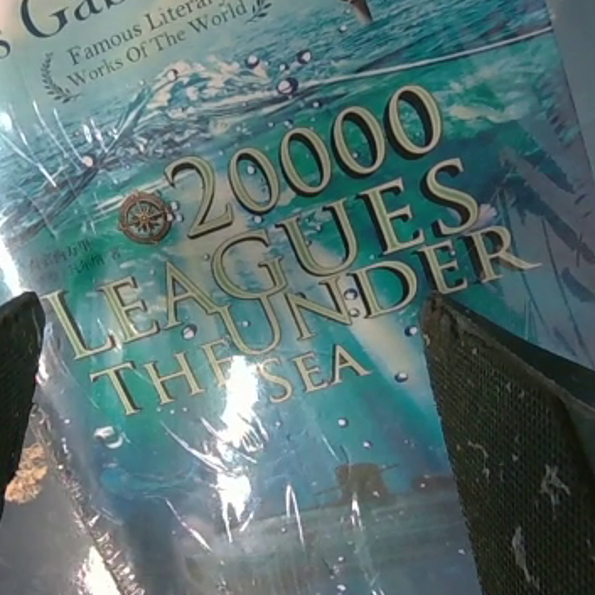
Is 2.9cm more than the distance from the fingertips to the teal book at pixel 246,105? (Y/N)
N.

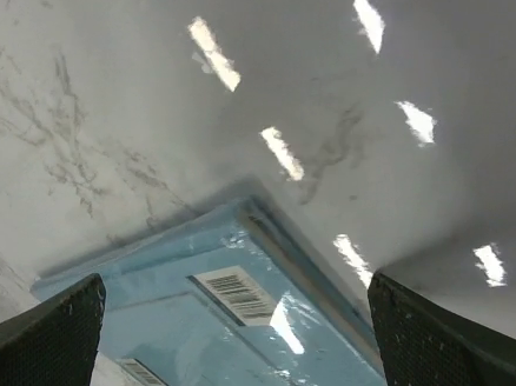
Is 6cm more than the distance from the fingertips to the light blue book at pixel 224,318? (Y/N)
Y.

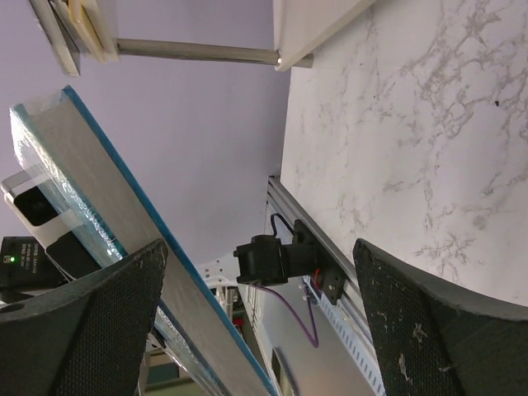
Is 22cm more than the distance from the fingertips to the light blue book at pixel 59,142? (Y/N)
Y.

